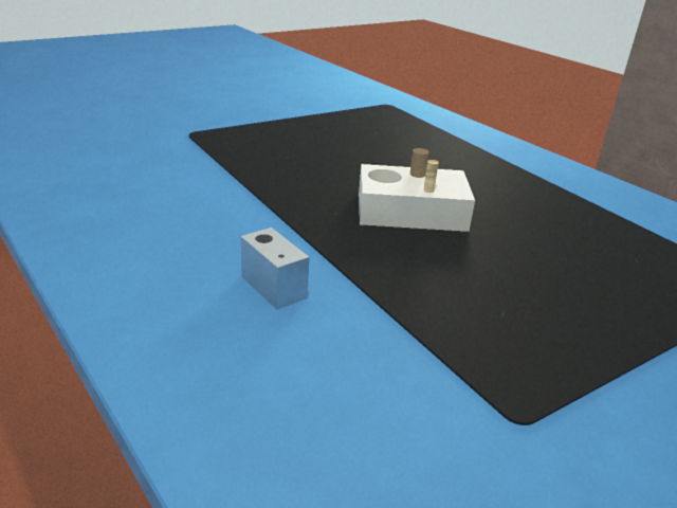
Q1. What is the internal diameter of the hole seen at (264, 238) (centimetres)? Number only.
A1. 1.6

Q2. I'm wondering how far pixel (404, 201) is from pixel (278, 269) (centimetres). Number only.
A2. 20.1

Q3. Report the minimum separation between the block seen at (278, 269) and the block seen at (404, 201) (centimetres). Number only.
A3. 12.8

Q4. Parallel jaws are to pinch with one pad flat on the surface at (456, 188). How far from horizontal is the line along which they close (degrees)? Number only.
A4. 90

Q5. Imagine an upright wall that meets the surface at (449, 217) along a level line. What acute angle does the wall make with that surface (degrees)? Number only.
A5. 0

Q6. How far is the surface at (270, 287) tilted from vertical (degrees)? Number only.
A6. 0

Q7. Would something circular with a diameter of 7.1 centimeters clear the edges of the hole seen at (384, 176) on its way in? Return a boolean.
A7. False

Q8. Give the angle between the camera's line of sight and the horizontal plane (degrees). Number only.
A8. 31

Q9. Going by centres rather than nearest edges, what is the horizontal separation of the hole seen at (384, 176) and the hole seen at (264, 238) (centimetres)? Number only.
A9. 20.2

